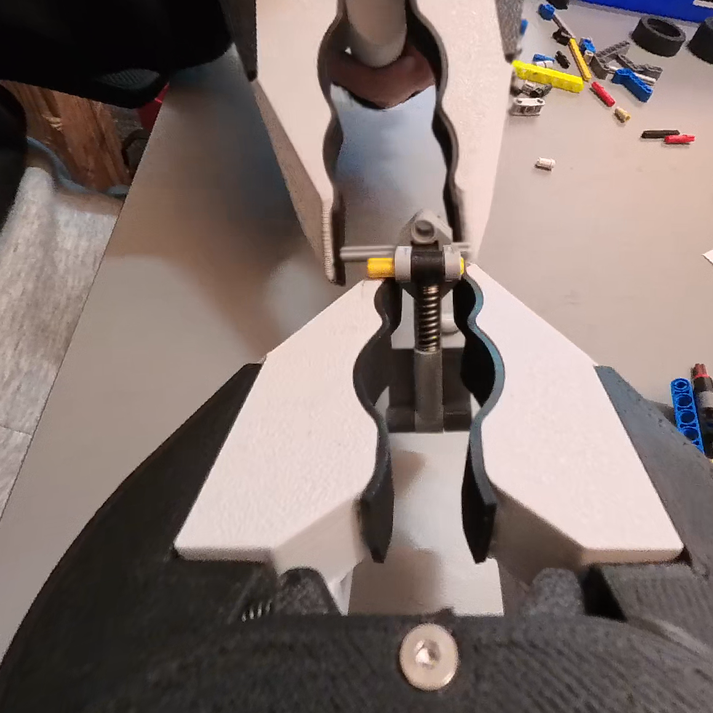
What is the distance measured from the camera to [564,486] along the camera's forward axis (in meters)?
0.07

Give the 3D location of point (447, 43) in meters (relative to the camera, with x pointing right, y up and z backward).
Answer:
(0.029, 0.096, -0.140)

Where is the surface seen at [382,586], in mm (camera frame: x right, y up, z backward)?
(10, -68, -157)

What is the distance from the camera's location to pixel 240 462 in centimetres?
8.0

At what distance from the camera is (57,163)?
353mm

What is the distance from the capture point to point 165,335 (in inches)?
7.63

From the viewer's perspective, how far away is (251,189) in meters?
0.24

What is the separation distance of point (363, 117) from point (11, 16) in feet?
0.57

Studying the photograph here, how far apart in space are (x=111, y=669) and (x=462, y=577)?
12.2 cm

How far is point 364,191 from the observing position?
24.4 centimetres

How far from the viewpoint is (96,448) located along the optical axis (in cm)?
17.2

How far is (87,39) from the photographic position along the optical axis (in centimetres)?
26.0

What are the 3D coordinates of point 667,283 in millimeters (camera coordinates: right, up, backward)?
(163, 38, -233)

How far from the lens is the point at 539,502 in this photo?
0.222 ft
